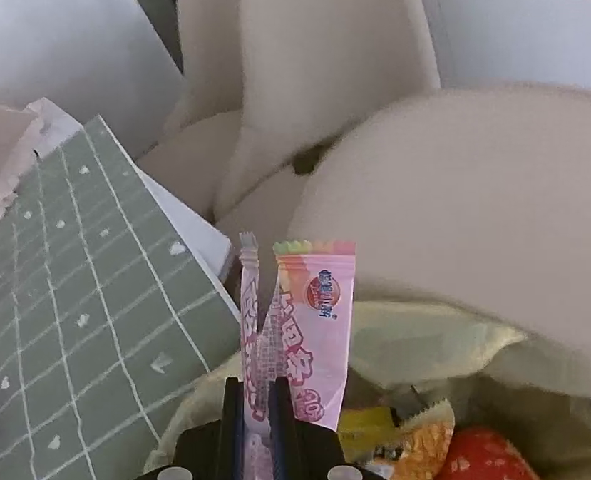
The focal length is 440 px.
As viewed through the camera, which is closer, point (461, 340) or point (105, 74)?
point (461, 340)

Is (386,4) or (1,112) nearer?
(386,4)

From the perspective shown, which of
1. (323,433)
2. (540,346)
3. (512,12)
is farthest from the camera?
(512,12)

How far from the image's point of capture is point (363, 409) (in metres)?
0.228

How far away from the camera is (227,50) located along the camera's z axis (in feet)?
3.490

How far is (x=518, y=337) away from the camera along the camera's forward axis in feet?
0.582

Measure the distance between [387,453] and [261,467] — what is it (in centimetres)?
10.0

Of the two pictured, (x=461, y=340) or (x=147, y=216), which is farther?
(x=147, y=216)

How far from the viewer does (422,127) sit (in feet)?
0.594

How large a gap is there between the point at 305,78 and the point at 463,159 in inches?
29.44

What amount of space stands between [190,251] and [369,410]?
0.605 ft

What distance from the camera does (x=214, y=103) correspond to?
1.286 metres

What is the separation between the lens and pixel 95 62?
1929mm

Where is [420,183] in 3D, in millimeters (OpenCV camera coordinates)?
(54, -25, 187)

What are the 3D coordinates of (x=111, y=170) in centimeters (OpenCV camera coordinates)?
(-22.3, -8.9, 50.5)

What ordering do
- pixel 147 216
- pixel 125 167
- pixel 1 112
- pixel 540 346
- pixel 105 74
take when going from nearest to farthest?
pixel 540 346 → pixel 147 216 → pixel 125 167 → pixel 1 112 → pixel 105 74

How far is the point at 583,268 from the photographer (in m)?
0.151

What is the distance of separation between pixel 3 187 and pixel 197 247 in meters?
0.505

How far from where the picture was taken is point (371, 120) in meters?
0.200

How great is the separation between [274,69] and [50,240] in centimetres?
58.8

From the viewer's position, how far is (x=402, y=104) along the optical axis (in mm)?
190

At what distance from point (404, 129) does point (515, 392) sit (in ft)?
0.419

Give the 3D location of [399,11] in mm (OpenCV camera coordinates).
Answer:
(178, -379, 646)
